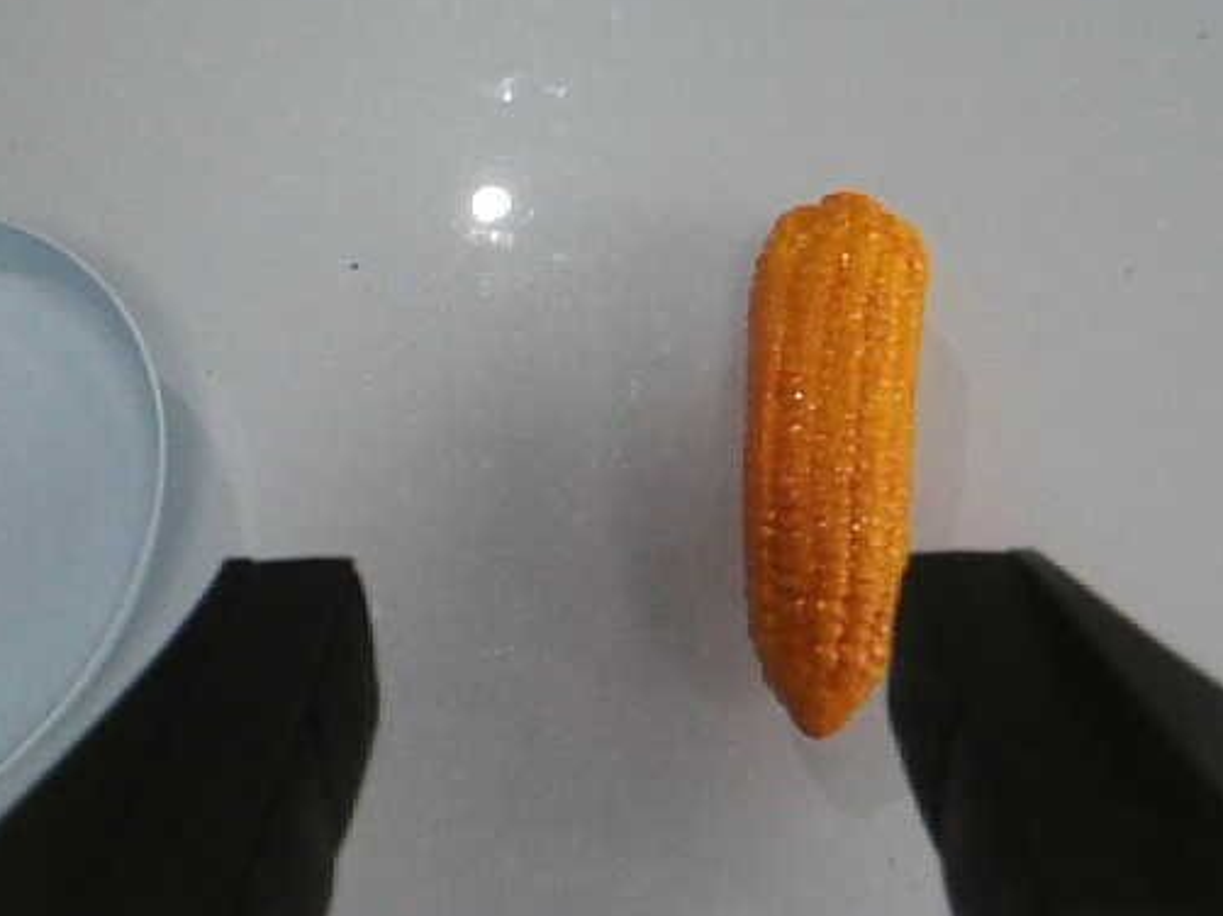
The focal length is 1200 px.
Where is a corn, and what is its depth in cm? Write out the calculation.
Position in the image: (841, 266)
Endpoints: (809, 734), (845, 194)
Apparent span = sqrt((845 - 809)^2 + (734 - 194)^2) = 541 px
True span: about 13.7 cm
Distance = focal length * true span / apparent span = 1200 * 13.7 / 541 = 30.4 cm
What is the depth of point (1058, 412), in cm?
33.1
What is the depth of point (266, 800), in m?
0.082
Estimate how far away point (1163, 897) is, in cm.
7.4
